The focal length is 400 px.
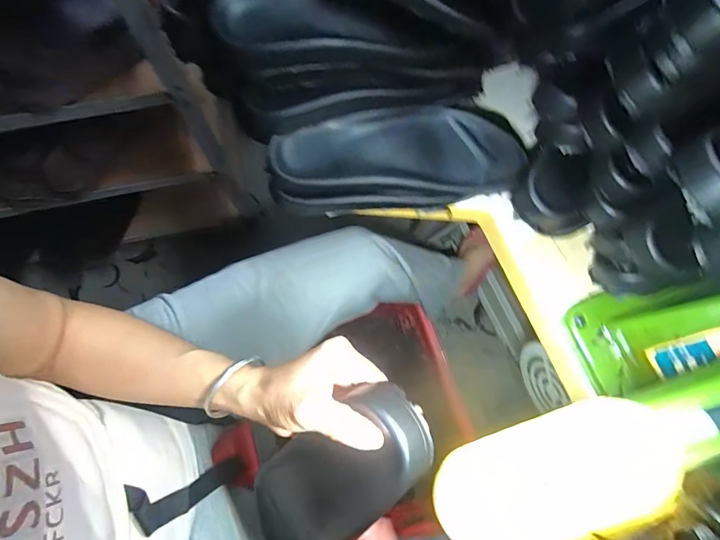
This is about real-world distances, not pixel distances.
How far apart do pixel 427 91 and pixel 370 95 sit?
0.070 m

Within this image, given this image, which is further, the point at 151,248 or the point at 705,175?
the point at 151,248

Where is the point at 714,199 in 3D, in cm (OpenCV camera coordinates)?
(25.2, -5.0, 28.6)

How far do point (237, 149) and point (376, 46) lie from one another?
595 millimetres

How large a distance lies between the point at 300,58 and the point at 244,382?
29.7 cm

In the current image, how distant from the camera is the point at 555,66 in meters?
0.397

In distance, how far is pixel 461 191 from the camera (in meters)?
0.443

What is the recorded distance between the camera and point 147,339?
1.141ft

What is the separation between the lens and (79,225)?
0.927 metres

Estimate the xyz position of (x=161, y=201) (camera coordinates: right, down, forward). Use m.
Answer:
(-0.471, -0.163, 0.958)

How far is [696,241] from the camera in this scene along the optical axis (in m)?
0.334

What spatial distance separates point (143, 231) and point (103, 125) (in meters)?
0.323

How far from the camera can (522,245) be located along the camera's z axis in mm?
475

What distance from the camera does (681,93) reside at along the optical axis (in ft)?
1.071

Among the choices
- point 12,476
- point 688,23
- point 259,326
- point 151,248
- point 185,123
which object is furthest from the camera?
point 151,248

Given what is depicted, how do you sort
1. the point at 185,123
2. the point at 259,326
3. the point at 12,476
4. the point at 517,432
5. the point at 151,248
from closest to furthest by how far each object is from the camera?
the point at 517,432 < the point at 12,476 < the point at 259,326 < the point at 185,123 < the point at 151,248

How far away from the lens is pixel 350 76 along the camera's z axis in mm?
412

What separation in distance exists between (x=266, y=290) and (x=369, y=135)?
0.242 metres

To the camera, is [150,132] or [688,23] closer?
[688,23]

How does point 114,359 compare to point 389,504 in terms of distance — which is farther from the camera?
point 114,359

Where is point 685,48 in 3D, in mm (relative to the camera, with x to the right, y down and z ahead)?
(223, -152, 276)

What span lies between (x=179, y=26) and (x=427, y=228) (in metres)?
0.684

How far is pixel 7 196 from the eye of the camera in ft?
2.524
